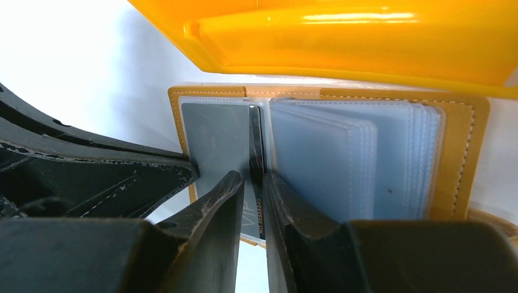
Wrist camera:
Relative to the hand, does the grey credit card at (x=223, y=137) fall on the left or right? Left, no doubt.
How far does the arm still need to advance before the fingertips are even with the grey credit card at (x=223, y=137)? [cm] Roughly 2.5 cm.
